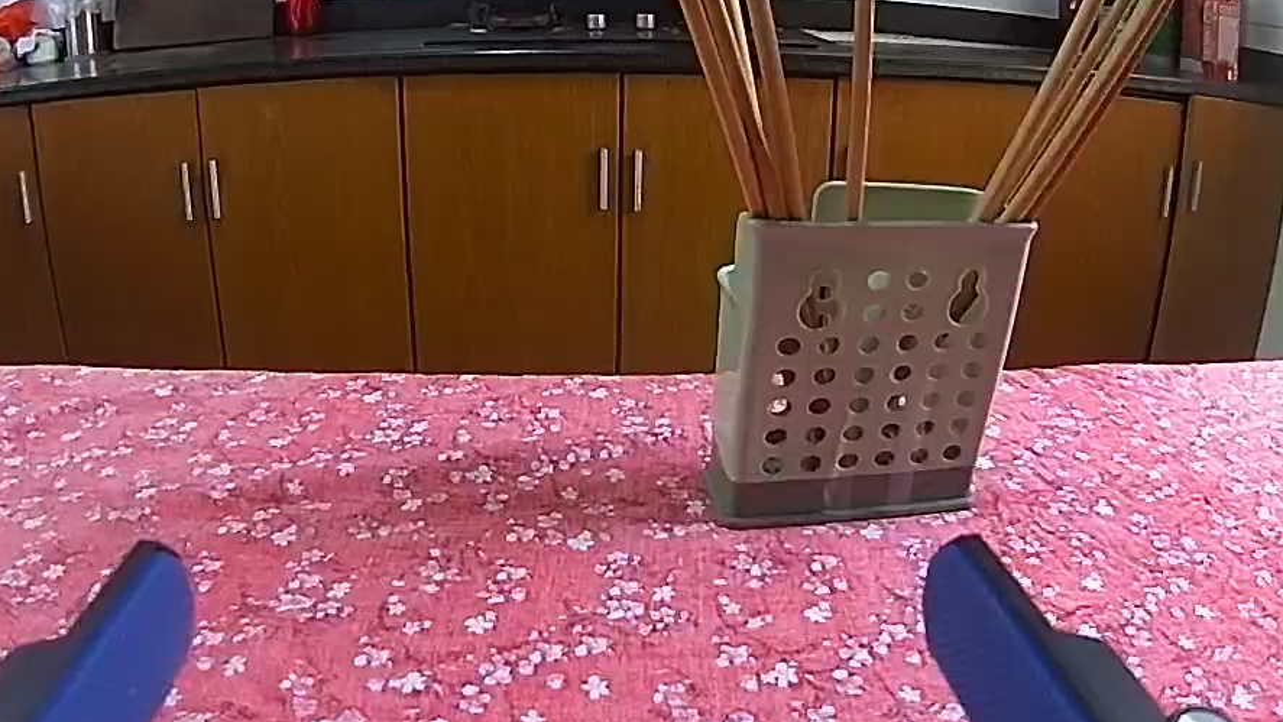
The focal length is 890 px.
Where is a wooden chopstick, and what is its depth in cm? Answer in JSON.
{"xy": [1069, 68], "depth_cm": 31.2}
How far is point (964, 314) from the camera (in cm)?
34.9
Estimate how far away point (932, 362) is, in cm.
35.4
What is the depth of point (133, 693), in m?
0.089
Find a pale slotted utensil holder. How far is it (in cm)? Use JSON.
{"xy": [859, 336], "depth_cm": 34.7}
